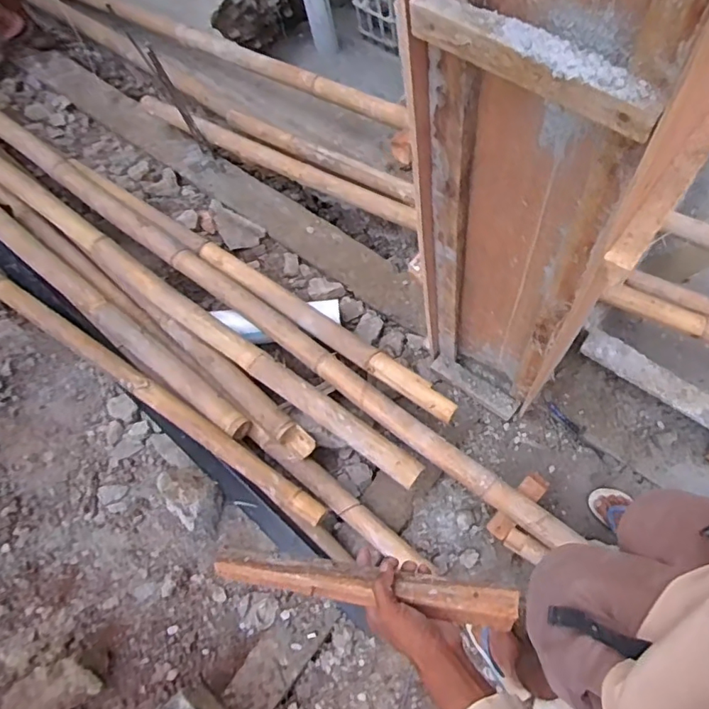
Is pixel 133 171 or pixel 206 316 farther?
pixel 133 171

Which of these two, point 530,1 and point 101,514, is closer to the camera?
point 530,1

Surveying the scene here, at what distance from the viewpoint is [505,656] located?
1282 millimetres

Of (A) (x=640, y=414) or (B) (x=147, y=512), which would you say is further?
(B) (x=147, y=512)

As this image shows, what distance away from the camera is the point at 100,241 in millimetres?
1753

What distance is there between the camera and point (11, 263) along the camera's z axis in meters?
1.869

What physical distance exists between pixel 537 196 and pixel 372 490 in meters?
0.995

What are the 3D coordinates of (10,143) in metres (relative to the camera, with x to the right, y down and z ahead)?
(-1.154, -0.728, 2.081)

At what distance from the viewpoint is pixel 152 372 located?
1633 millimetres

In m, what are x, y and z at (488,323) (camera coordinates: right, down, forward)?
(0.346, -0.077, 1.278)

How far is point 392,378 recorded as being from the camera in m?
1.470

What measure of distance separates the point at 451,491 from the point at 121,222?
133.6 centimetres

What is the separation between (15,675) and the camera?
149.6cm

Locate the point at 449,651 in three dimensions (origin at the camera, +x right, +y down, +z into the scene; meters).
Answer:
(0.105, 0.317, 0.543)

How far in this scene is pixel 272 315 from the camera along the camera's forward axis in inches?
62.40

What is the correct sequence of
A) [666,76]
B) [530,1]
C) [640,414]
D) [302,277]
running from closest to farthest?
[666,76] < [530,1] < [640,414] < [302,277]

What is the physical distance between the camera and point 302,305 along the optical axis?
5.312 ft

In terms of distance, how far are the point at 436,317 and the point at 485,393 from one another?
0.317m

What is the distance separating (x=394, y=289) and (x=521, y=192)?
0.939 metres

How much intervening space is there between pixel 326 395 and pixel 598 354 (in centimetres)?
78.5

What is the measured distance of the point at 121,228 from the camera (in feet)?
6.041

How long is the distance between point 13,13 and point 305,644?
254.3 cm

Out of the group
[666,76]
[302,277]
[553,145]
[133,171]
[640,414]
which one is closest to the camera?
[666,76]
